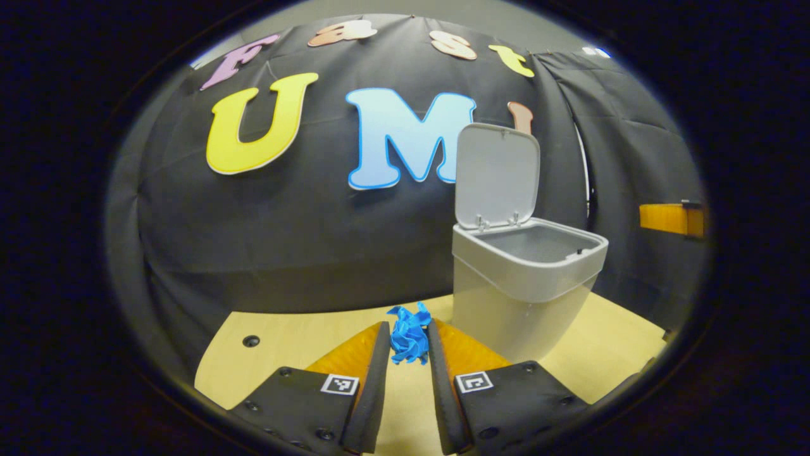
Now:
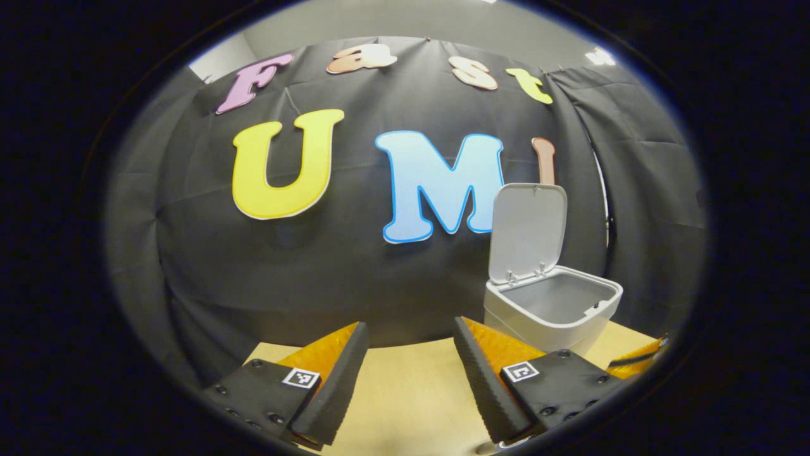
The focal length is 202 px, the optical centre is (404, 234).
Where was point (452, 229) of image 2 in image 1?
[420, 177]
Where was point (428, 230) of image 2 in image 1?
[395, 177]
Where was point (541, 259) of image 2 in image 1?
[514, 208]
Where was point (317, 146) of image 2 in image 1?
[288, 103]
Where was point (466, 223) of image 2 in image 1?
[436, 173]
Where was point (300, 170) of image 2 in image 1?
[271, 125]
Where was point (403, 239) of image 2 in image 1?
[369, 185]
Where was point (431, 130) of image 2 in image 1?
[403, 88]
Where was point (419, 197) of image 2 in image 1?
[386, 146]
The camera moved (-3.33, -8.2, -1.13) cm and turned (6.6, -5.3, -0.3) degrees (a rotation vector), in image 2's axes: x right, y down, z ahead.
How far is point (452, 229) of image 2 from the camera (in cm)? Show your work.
In image 1: (420, 177)
Lens distortion: too large to triangulate
Estimated depth ≈ 48.4 cm
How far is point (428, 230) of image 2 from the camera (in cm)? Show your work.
In image 1: (395, 177)
Lens distortion: too large to triangulate
Estimated depth ≈ 47.9 cm
